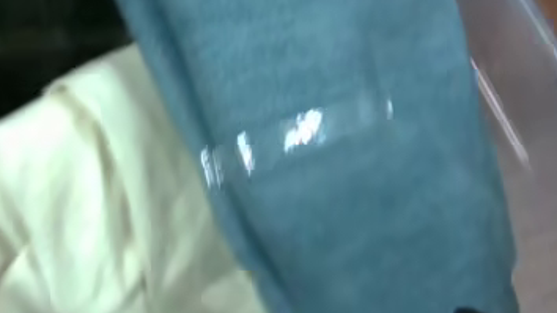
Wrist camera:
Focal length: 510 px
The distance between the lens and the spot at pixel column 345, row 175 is 18.2 centimeters.
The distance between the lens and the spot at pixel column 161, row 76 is 18.1 centimeters.
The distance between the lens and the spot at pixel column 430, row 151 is 20.9 centimeters.
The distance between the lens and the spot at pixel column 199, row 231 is 19.8 centimeters.
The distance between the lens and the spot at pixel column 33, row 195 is 16.6 centimeters.
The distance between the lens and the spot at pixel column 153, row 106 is 19.0 centimeters.
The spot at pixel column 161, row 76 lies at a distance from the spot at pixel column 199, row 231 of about 6.2 centimeters.
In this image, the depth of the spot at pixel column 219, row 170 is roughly 17.5 centimeters.
